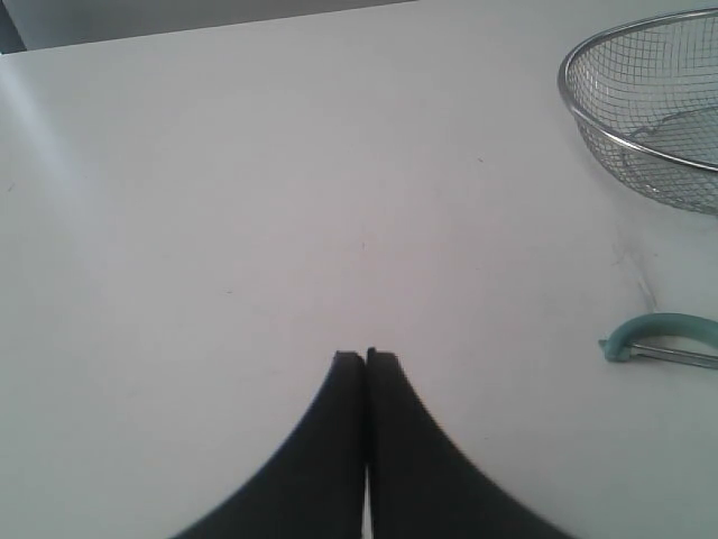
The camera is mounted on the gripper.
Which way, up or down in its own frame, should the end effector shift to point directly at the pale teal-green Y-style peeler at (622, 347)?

Down

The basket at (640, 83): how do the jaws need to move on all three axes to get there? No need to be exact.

Right by 21 cm / up by 4 cm / forward by 34 cm

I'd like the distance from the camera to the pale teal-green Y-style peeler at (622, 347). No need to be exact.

~27 cm

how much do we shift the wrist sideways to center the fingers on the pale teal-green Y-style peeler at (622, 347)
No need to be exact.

Right by 12 cm

